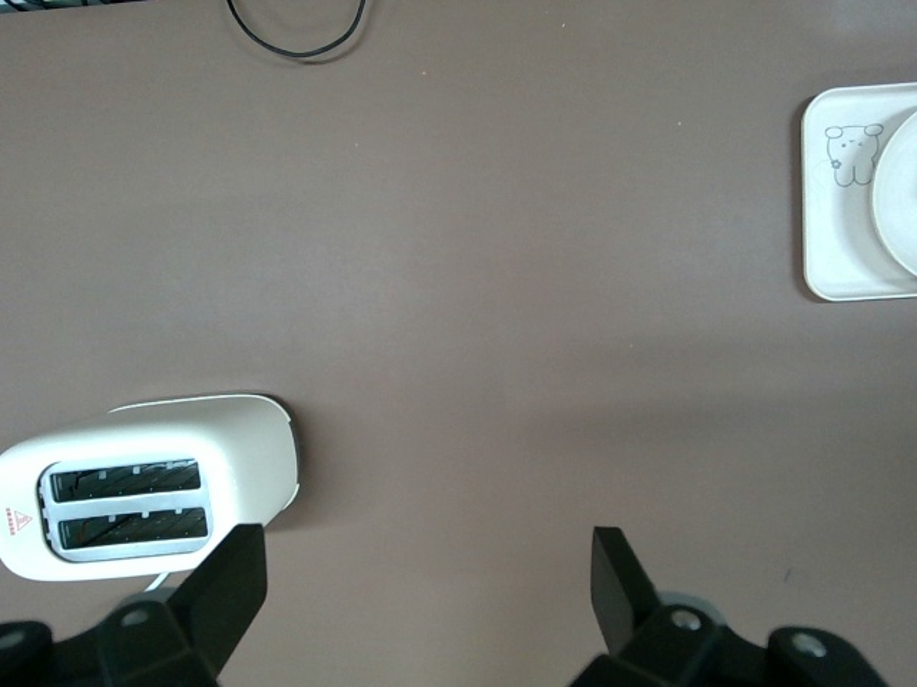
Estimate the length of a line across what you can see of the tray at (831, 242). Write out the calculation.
Physical span ≈ 22.1 cm
Edges: (859, 88), (859, 299)
Span in pixels = 299 - 88 = 211 px
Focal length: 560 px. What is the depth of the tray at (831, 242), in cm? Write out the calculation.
Distance = focal length · physical span / span in pixels = 560 · 22.1 / 211 = 58.7 cm
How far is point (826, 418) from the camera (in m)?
0.607
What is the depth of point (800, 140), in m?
0.586
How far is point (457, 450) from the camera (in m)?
0.618
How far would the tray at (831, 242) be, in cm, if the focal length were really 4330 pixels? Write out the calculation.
Distance = focal length · physical span / span in pixels = 4330 · 22.1 / 211 = 453.5 cm
